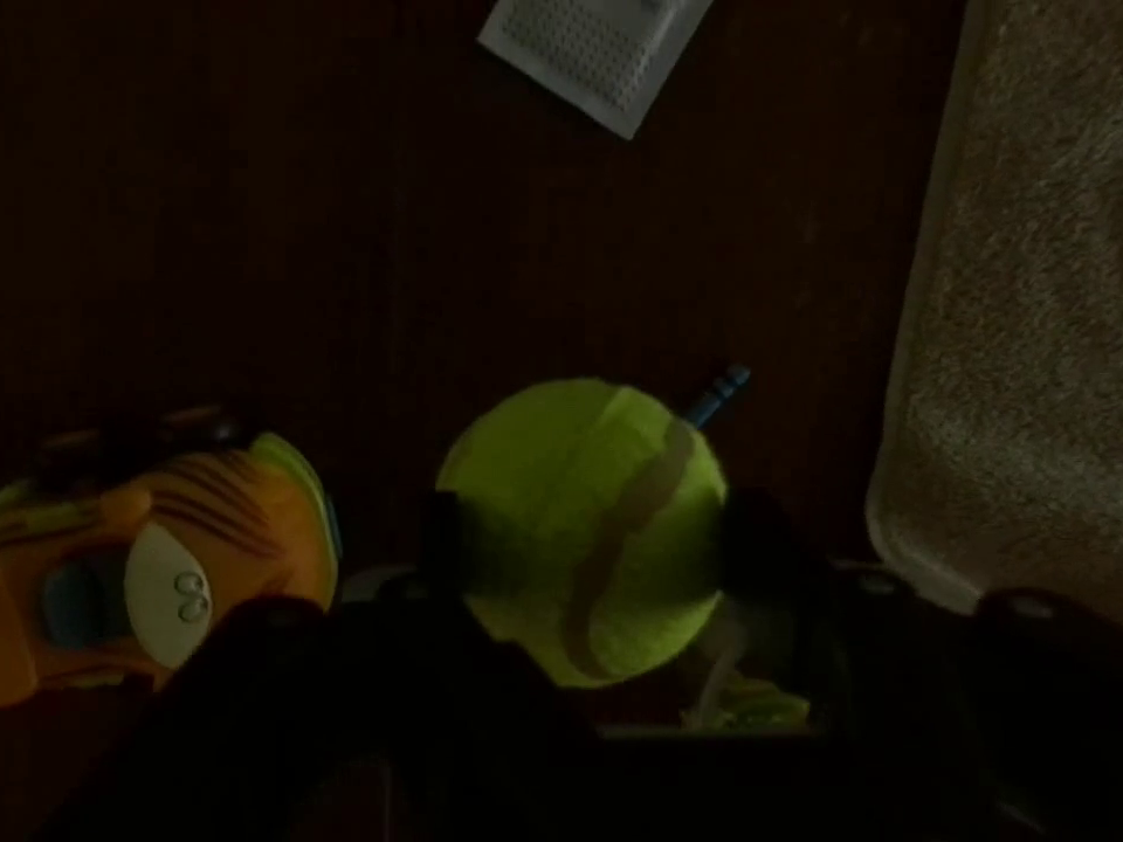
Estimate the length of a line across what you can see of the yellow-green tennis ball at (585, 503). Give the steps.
Physical size ≈ 6.1 cm
Endpoints: (555, 381), (630, 679)
Apparent size = √((630 - 555)² + (679 - 381)²) = 307 px
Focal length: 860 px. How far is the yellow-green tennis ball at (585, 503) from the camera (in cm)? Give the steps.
Depth = focal length × physical size / apparent size = 860 × 6.1 / 307 = 17.1 cm
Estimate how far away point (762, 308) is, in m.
0.32
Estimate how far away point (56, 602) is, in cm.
27.3
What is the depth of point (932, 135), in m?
0.31
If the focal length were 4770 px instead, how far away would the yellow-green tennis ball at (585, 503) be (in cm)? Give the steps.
Depth = focal length × physical size / apparent size = 4770 × 6.1 / 307 = 94.8 cm
